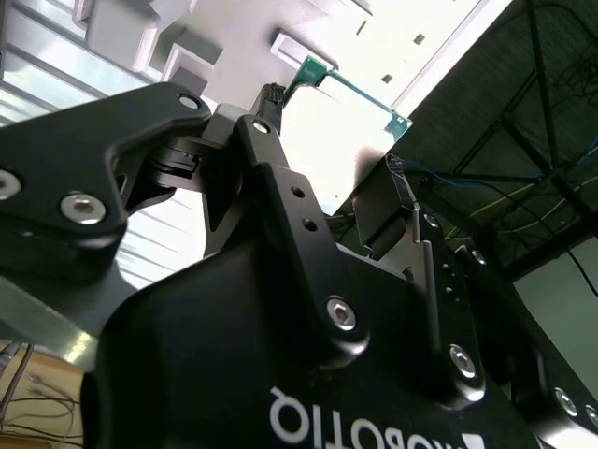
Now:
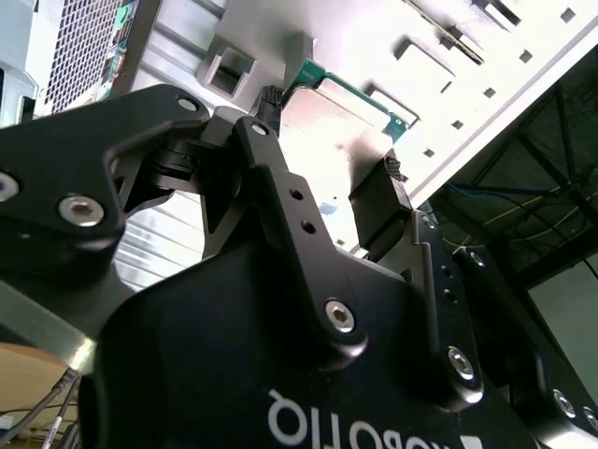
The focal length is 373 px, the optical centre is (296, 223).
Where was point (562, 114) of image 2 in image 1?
[545, 97]
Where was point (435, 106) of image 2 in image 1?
[358, 53]
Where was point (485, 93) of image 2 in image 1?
[413, 37]
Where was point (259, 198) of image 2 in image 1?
on the gripper
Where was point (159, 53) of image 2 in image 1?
out of view
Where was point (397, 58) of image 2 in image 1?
out of view
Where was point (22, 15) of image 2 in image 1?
out of view
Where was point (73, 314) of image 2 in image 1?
on the gripper
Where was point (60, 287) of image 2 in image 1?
on the gripper
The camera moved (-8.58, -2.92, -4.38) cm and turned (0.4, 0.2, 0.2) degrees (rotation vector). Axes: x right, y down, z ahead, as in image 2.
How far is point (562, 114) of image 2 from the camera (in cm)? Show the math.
In image 1: (545, 97)
Lens distortion: small
Corrected for the turn = (545, 97) rotated by (-0.4, -0.2, -0.2) degrees = (542, 99)
Disparity in x = 542 - 562 = -20 px
Pixels from centre = 542 - 296 = 246 px
Depth = (focal length × move right - pixels from centre × move ahead) / disparity = (373 × (-8.58) - 246 × (-4.38)) / (-20) = (-3200.34 - (-1077.48)) / (-20) = -2122.86 / (-20) = 106.1 cm
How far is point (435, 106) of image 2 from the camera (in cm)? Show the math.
In image 1: (358, 53)
Lens distortion: small
Corrected for the turn = (358, 53) rotated by (-0.4, -0.2, -0.2) degrees = (356, 56)
Disparity in x = 356 - 435 = -79 px
Pixels from centre = 356 - 296 = 60 px
Depth = (focal length × move right - pixels from centre × move ahead) / disparity = (373 × (-8.58) - 60 × (-4.38)) / (-79) = (-3200.34 - (-262.8)) / (-79) = -2937.54 / (-79) = 37.2 cm
